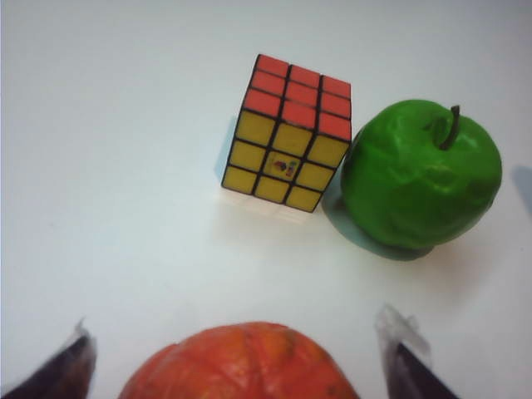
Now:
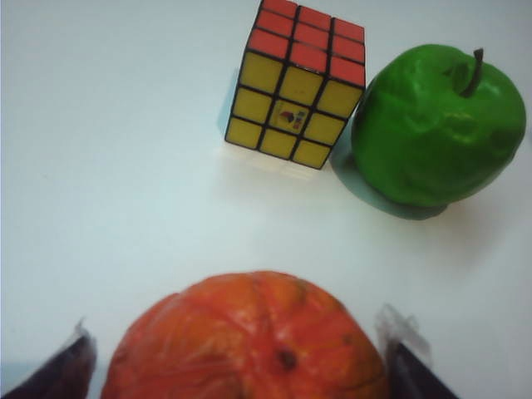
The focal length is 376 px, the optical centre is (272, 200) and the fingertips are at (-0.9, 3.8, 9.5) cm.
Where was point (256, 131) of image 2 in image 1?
[251, 178]
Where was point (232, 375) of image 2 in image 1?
out of view
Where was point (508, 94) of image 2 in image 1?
[484, 146]
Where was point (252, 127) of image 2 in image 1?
[247, 175]
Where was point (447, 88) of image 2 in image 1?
[427, 142]
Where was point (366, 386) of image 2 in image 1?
out of view
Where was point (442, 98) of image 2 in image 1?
[422, 151]
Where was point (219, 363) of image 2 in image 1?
out of view
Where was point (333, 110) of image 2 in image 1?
[323, 160]
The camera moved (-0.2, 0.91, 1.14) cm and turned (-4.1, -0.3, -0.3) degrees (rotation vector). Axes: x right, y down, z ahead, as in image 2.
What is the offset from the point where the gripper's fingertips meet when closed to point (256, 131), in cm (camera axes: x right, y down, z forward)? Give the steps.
In image 1: (251, 178)
Lens distortion: small
With the camera's turn undone = (251, 178) rotated by (4.1, 0.3, 0.3) degrees = (253, 151)
Parallax in y = 151 − 131 = 20 px
Pixels from centre = 151 − 200 = -49 px
Depth = (focal length × move down − pixels from centre × move ahead) / parallax = (376 × 0.91 − (-49) × 1.14) / 20 = (342.16 − (-55.86)) / 20 = 398.02 / 20 = 19.9 cm
Right of the camera = (x − centre x) × depth / focal length = (256 − 272) × 19.9 / 376 = -0.8 cm
Down from the camera = (y − centre y) × depth / focal length = (131 − 200) × 19.9 / 376 = -3.7 cm
From the fingertips = (right, down, depth) − fingertips = (-0.8, -3.7, 19.9) − (-0.9, 3.8, 9.5) = (0.1, -7.5, 10.4) cm
Would the fingertips close on that exact spot? no
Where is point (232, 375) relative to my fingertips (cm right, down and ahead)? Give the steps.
In image 1: out of view, so can't triangulate
Estimated depth ≈ 8.3 cm
Right of the camera = (x − centre x) × depth / focal length = (232 − 272) × 8.3 / 376 = -0.9 cm
Down from the camera = (y − centre y) × depth / focal length = (375 − 200) × 8.3 / 376 = 3.9 cm
From the fingertips = (right, down, depth) − fingertips = (-0.9, 3.9, 8.3) − (-0.9, 3.8, 9.5) = (0.0, 0.1, -1.2) cm
Would the fingertips close on that exact spot? yes
